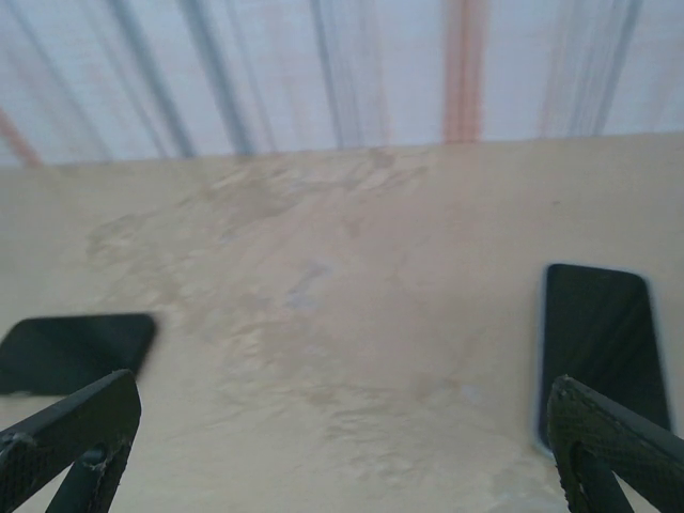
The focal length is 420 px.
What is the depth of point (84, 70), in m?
0.499
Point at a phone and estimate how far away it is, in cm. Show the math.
Location: (596, 330)
Edge pixels: (538, 361), (657, 342)
Size in the image = √((657 − 538)² + (361 − 342)²) = 121 px
Physical size ≈ 7.7 cm
Distance = focal length × physical size ÷ size in the image = 420 × 7.7 ÷ 121 = 26.7 cm
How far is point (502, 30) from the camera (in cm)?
39.2
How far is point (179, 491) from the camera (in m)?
0.273
